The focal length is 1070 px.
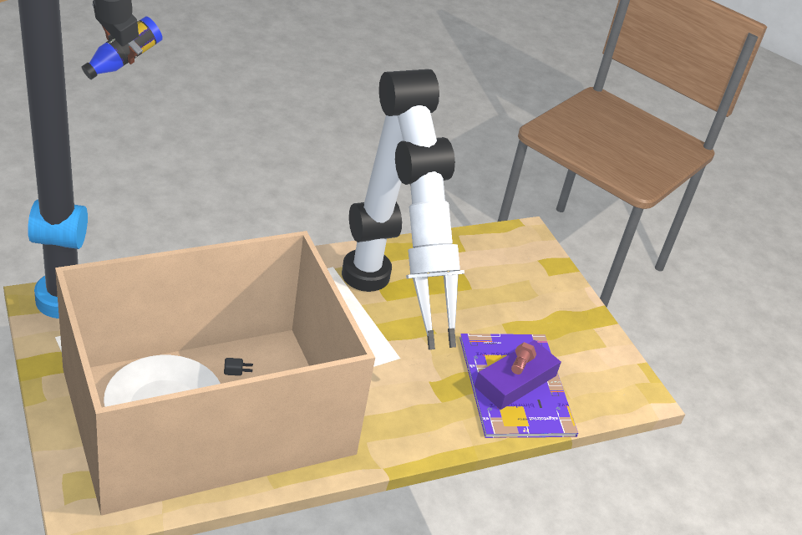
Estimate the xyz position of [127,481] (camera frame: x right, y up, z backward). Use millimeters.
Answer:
(-389, -304, -1513)

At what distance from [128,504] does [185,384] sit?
0.251m

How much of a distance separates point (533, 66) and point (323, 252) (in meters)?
2.382

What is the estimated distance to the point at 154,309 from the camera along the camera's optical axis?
171.8 centimetres

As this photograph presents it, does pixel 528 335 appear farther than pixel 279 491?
Yes

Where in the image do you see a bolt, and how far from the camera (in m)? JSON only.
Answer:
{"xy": [523, 357], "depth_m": 1.817}

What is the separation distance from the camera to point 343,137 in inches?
142.90

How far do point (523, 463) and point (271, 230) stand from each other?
1064 millimetres

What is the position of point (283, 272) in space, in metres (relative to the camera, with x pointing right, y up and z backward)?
(-0.196, -0.008, -1.780)

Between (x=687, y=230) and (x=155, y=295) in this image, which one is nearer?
(x=155, y=295)

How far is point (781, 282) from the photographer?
337.9cm

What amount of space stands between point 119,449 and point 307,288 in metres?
0.438

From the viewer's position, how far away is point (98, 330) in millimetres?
1699

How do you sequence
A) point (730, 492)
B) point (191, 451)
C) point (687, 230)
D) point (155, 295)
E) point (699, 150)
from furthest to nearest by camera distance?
point (687, 230), point (699, 150), point (730, 492), point (155, 295), point (191, 451)

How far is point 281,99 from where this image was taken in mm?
3750

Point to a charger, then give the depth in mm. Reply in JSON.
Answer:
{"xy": [236, 366], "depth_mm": 1765}

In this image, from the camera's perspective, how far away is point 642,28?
3019 millimetres

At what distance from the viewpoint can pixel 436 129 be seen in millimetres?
3754

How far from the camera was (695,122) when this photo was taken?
4.071 m
